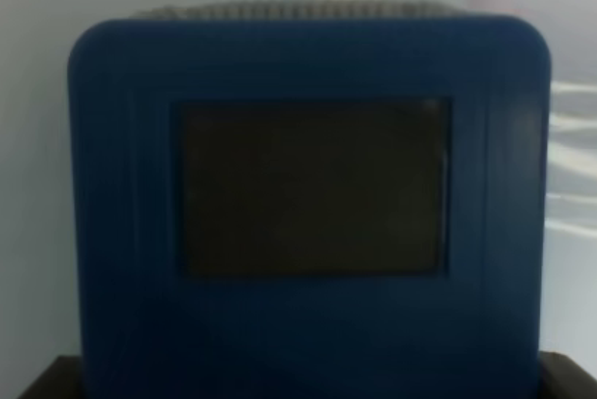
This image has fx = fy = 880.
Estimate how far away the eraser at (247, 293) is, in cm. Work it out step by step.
Actual span ~ 5.6 cm
Edge pixels: (80, 296), (539, 290)
Span in the image = sqrt((539 - 80)**2 + (296 - 290)**2) = 459 px
Distance from the camera = focal length * actual span / span in the image = 880 * 5.6 / 459 = 10.7 cm
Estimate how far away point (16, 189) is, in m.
0.131
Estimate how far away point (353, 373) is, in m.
0.109
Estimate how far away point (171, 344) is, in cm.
10.8
